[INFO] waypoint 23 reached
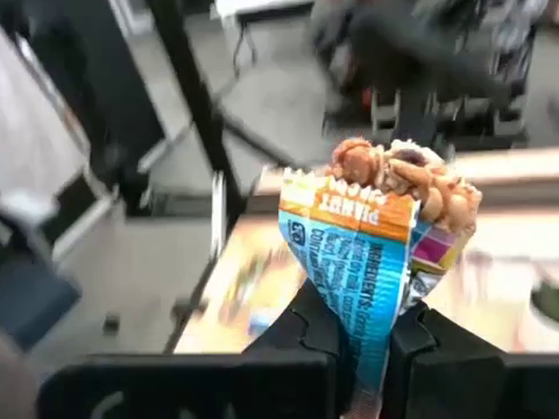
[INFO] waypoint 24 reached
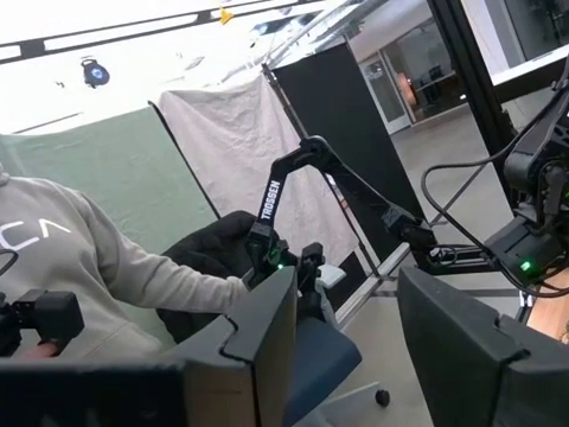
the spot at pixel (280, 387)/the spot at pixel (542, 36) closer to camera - the spot at pixel (280, 387)
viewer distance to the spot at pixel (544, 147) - 0.4 m
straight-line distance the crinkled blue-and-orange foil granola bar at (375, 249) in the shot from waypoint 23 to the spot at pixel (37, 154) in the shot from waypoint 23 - 2.7 m
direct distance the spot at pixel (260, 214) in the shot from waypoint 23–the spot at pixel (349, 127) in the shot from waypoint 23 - 2.2 m
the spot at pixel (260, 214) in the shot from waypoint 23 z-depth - 0.8 m
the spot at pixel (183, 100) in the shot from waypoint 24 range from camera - 2.3 m
